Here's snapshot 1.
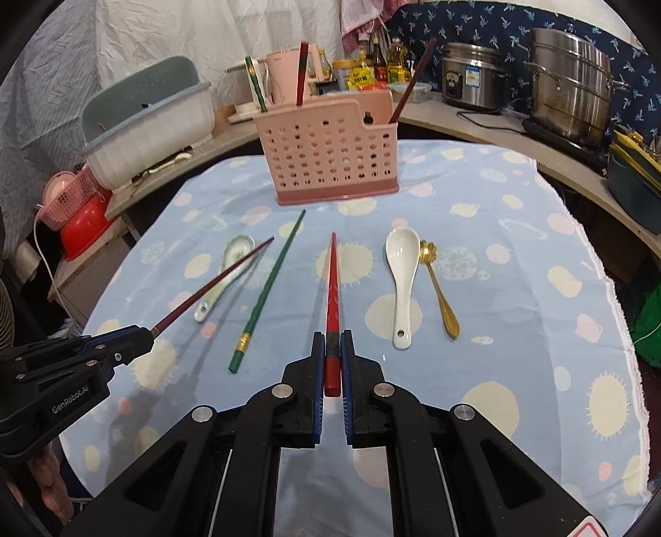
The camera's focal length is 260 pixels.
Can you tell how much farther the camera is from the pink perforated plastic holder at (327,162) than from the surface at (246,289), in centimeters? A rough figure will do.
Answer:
My estimate is 5cm.
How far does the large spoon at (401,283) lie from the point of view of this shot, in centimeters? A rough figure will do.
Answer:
Its depth is about 25cm.
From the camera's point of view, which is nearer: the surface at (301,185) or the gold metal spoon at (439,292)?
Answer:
The gold metal spoon at (439,292) is nearer.
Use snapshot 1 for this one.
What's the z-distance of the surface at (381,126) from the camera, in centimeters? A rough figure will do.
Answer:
Depth: 29cm.
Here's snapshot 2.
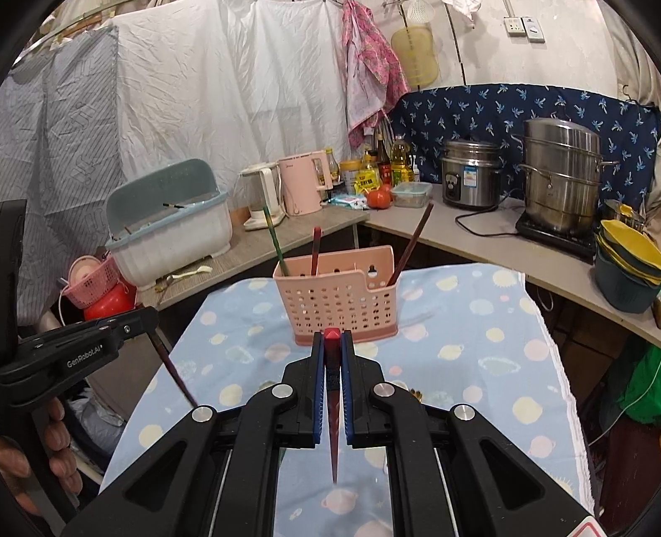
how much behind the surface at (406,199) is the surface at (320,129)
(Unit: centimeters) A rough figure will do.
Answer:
The surface at (320,129) is 16cm farther back.
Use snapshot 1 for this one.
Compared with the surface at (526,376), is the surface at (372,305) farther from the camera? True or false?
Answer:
True.
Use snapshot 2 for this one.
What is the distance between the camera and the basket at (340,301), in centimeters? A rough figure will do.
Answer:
It's about 40cm away.
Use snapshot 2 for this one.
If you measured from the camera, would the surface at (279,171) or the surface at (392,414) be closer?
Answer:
That's the surface at (392,414).
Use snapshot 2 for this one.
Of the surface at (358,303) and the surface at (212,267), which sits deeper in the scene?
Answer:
The surface at (212,267), I'd say.
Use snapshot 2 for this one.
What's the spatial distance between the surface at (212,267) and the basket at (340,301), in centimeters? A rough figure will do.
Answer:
Roughly 47cm in a straight line.
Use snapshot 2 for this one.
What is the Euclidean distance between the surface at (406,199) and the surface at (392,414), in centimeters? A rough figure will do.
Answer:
It's about 98cm.
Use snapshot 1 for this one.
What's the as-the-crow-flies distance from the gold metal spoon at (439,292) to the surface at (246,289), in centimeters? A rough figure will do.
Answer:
My estimate is 20cm.
